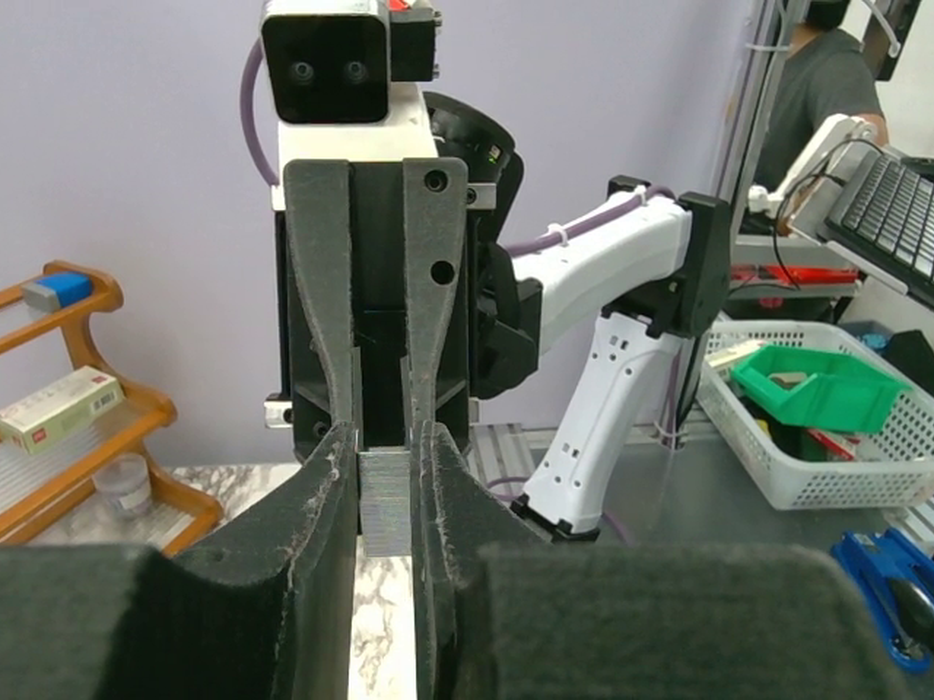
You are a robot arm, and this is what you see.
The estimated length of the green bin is 21.2 centimetres.
